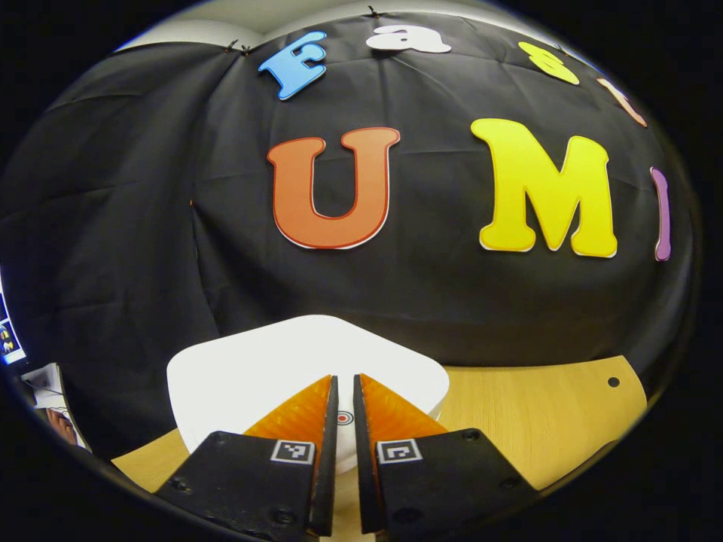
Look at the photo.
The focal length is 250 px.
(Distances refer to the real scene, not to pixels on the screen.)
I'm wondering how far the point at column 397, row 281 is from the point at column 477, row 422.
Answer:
About 34.8 centimetres.
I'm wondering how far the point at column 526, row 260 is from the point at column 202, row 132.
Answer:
About 90.2 centimetres.
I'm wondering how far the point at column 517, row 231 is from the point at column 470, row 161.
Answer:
About 15.9 centimetres.
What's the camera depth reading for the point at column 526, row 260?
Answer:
Maybe 35.3 centimetres.
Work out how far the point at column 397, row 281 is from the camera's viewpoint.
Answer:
I'd estimate 43.7 centimetres.
